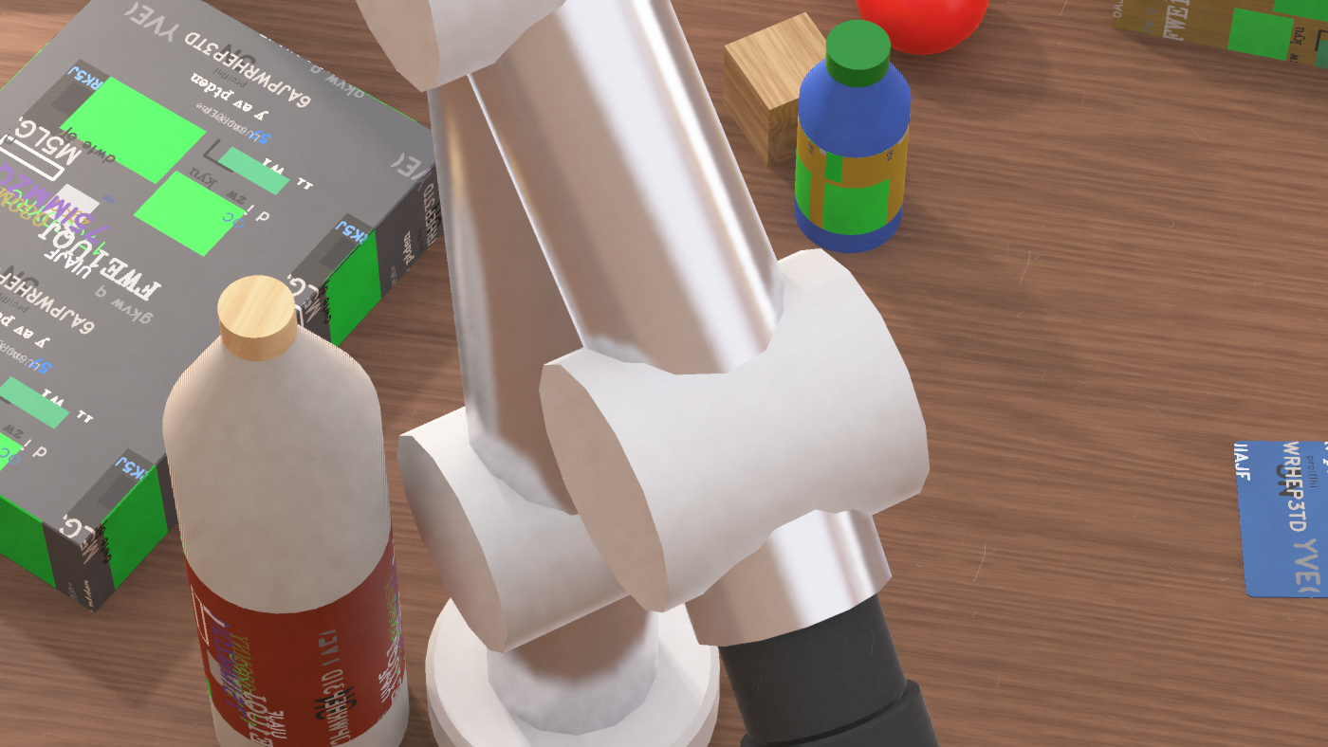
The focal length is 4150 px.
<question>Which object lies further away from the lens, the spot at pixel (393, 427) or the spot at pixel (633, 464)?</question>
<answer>the spot at pixel (393, 427)</answer>
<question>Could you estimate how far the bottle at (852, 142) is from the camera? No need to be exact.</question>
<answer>194cm</answer>
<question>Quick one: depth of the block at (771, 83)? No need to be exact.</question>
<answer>202cm</answer>
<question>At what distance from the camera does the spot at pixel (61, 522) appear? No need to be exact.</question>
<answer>186cm</answer>
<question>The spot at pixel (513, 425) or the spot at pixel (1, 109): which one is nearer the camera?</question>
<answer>the spot at pixel (513, 425)</answer>
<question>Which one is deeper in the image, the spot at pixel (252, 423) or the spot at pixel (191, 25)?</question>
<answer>the spot at pixel (191, 25)</answer>
